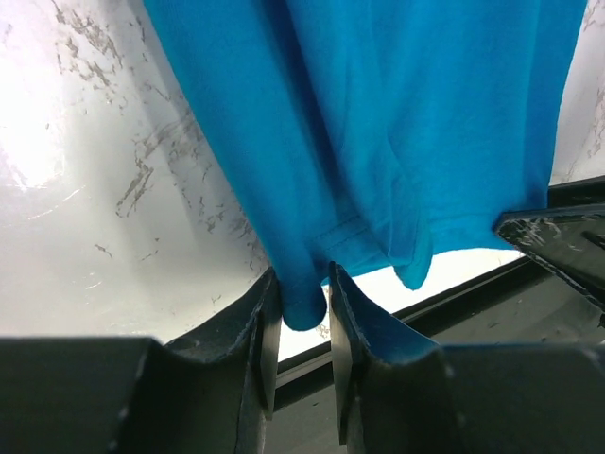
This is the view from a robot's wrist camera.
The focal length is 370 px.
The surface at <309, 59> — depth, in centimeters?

Estimated at 11.7 cm.

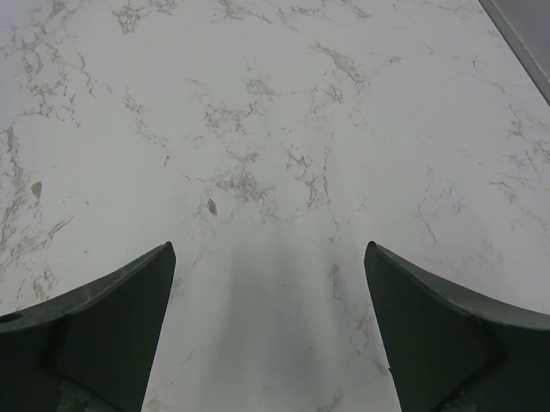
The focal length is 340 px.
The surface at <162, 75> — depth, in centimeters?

Estimated at 30.2 cm.

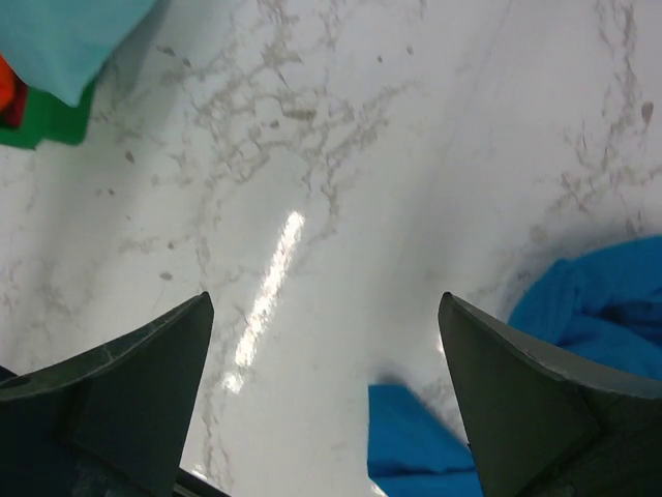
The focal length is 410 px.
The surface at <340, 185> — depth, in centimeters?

Estimated at 30.4 cm.

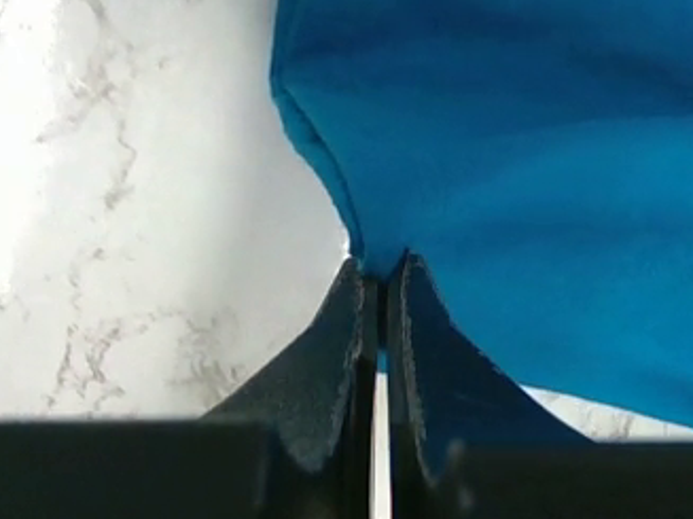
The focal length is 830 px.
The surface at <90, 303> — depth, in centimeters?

Estimated at 28.1 cm.

